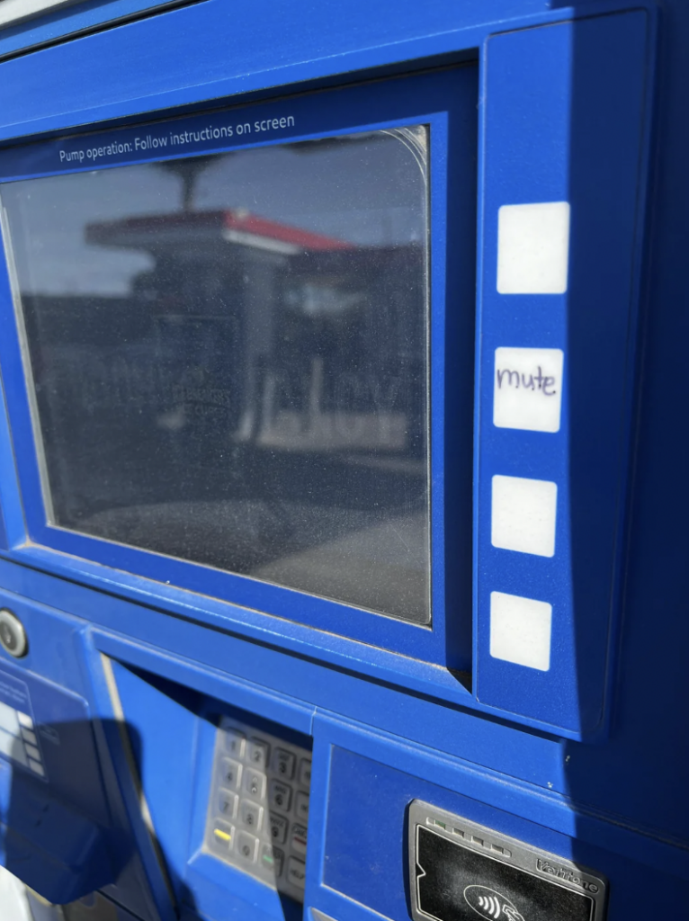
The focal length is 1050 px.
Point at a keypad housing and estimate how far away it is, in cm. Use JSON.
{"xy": [260, 805], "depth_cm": 56.5}
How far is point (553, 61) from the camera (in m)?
0.330
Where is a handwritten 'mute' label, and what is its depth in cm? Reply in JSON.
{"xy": [528, 388], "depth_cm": 35.4}
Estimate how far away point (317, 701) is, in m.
0.449
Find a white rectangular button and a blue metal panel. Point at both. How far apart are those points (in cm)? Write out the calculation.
White rectangular button: pixel (533, 247), depth ≈ 34.4 cm
Blue metal panel: pixel (591, 332), depth ≈ 33.9 cm
Gap in the image plane ≈ 3.3 cm
Depth gap = 34.4 - 33.9 = 0.5 cm
Total distance = √(gap in the image plane² + depth gap²) = √(3.3² + 0.5²) = 3.3 cm
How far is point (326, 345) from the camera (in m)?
0.420
